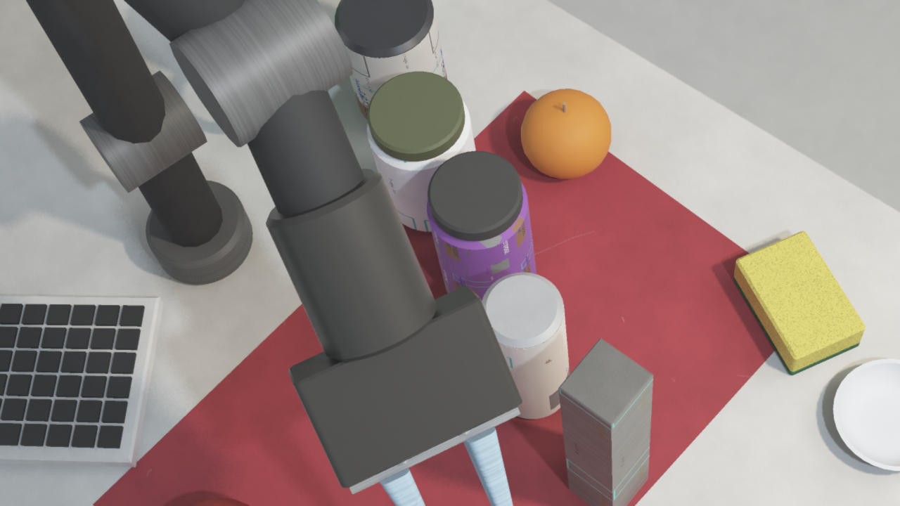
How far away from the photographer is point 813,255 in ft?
3.30

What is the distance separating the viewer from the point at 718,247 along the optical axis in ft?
3.45

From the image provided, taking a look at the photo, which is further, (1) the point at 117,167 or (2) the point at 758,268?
(2) the point at 758,268

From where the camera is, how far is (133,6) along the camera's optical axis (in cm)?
66.0

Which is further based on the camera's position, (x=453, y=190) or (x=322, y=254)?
(x=453, y=190)

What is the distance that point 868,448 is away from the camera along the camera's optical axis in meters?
0.96

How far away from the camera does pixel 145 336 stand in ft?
3.46

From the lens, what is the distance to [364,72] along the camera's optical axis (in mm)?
1059

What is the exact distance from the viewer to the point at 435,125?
0.99 m

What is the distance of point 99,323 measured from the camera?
105.9cm

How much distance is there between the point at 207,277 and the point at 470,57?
279mm

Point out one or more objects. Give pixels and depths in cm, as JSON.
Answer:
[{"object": "can", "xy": [531, 338], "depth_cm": 88.9}, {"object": "sponge", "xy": [798, 303], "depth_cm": 99.0}]

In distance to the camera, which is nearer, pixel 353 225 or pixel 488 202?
pixel 353 225

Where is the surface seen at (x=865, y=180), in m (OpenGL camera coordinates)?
(0.598, 0.104, -2.050)

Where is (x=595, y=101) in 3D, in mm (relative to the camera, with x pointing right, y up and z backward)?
(108, 113, -1060)

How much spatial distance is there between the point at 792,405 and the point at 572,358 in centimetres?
15.6

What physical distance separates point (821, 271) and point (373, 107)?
0.33m

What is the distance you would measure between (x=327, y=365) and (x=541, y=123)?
0.41 m
